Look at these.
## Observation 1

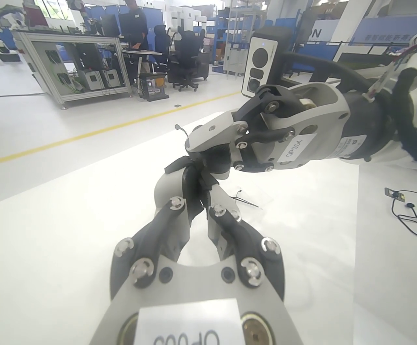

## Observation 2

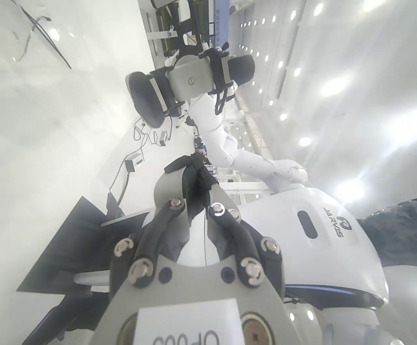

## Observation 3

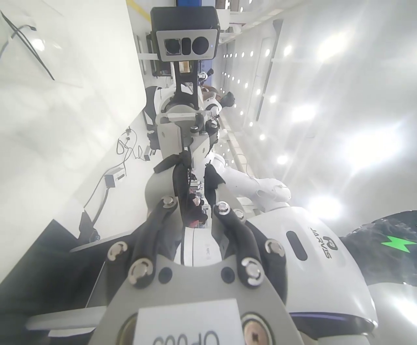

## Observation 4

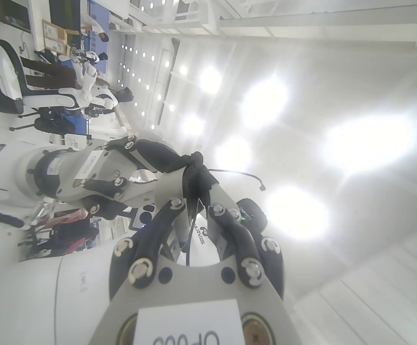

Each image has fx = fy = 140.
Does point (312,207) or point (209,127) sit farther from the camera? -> point (209,127)
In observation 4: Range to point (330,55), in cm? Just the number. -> 296.1
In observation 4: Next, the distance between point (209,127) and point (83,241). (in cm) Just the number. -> 430.3
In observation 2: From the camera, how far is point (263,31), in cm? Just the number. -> 527.1
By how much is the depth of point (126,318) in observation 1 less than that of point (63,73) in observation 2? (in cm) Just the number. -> 19.5
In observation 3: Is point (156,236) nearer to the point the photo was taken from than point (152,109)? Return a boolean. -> true
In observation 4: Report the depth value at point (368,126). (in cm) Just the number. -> 265.3
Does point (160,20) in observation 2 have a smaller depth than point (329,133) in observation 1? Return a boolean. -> false
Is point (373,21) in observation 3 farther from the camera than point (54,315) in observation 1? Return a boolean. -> true
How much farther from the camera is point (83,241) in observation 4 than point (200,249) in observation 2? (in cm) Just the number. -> 288.6
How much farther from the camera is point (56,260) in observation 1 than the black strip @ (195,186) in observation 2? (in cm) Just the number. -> 11.6
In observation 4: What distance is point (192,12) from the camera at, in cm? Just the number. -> 442.2
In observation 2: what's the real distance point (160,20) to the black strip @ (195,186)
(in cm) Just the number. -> 333.2
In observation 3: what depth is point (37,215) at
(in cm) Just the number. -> 20.9
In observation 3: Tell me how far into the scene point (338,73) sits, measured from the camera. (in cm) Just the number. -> 307.1
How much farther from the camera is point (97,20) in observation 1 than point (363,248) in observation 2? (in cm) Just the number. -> 213.0
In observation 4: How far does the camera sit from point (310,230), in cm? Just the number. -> 328.0
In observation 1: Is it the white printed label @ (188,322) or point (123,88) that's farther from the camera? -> point (123,88)
